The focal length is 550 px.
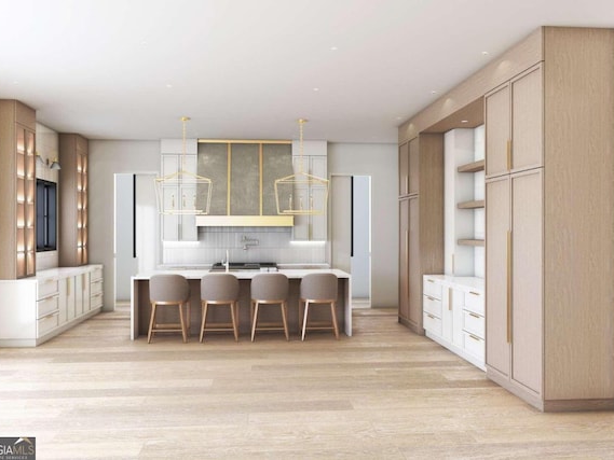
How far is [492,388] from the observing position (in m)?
4.48

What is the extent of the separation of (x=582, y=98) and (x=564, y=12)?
614 mm

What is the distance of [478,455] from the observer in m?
3.13

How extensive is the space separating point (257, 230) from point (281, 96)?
336cm

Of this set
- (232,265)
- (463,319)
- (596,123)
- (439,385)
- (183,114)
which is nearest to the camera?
(596,123)

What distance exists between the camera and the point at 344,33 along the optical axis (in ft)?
13.3

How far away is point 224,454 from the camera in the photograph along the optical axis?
3.16 m

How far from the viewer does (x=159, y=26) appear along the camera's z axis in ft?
12.8

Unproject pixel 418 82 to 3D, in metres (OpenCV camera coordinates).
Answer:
(1.09, -1.45, 5.39)

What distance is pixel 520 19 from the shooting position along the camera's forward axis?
3.78m

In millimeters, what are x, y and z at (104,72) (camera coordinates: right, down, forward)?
(-1838, -1428, 5020)

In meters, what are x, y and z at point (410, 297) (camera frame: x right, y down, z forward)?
(1.33, 0.87, 7.07)

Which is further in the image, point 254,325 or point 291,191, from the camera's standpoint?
point 291,191

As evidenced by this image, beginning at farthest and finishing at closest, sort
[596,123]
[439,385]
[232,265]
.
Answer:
[232,265] → [439,385] → [596,123]

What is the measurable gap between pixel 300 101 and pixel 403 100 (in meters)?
1.14

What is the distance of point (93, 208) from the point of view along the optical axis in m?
8.79

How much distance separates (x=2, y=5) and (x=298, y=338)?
4.45m

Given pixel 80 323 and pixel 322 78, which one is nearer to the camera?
pixel 322 78

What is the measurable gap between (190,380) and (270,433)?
1.46 meters

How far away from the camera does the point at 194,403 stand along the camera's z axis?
4.10 meters

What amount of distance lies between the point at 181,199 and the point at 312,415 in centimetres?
542

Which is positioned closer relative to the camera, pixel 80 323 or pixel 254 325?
pixel 254 325

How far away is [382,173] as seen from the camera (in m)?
9.22
